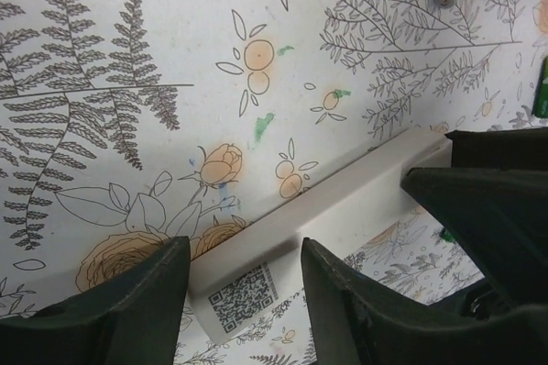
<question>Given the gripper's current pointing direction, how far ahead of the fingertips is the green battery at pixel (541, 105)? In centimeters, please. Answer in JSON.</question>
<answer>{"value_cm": 13}</answer>
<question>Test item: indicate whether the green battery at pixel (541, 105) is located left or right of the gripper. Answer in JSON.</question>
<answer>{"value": "right"}</answer>
